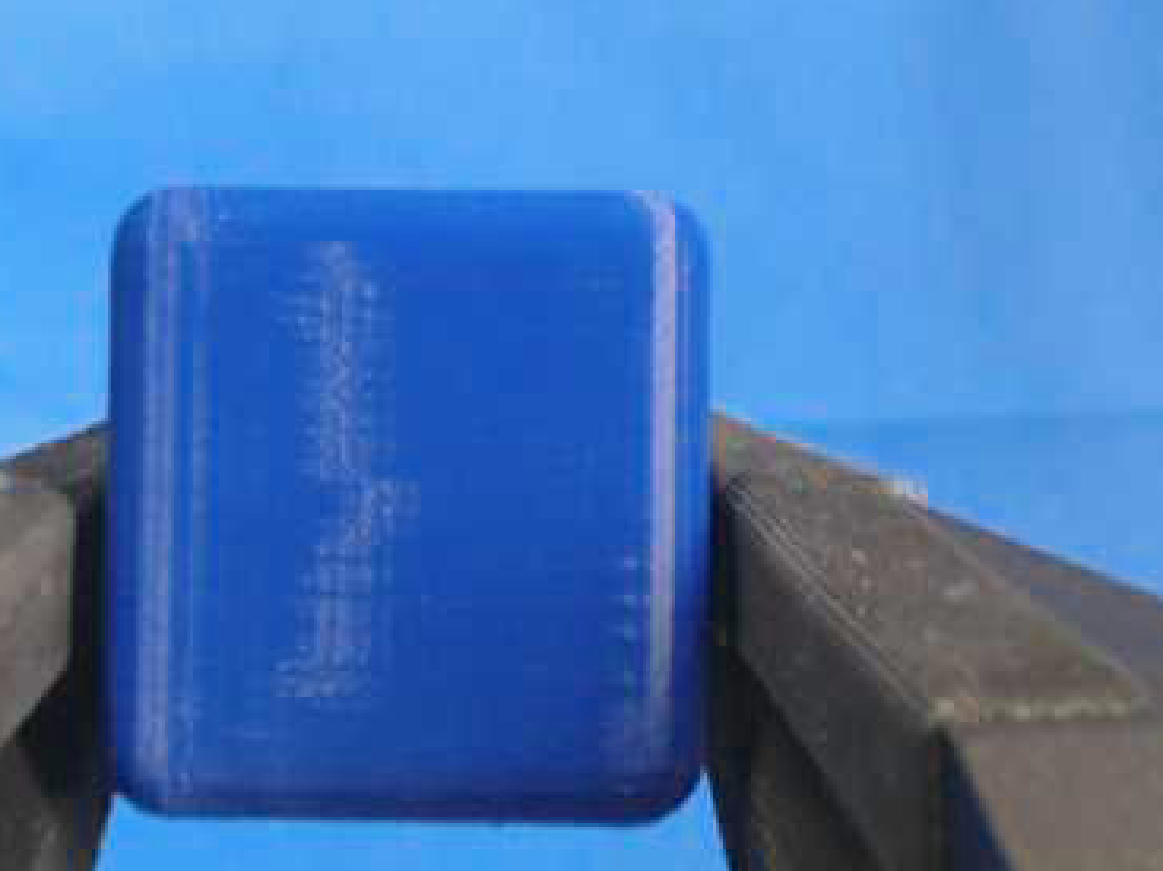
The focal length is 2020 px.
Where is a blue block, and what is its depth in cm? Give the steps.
Pixel: (407, 505)
Opposite edges: (403, 818), (412, 191)
Size in the image = sqrt((412 - 403)^2 + (818 - 191)^2) = 627 px
Physical size: about 4.0 cm
Distance = focal length * physical size / size in the image = 2020 * 4.0 / 627 = 12.9 cm
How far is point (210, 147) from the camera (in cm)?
35.2
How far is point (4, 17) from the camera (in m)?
0.356
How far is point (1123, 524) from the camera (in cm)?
33.6
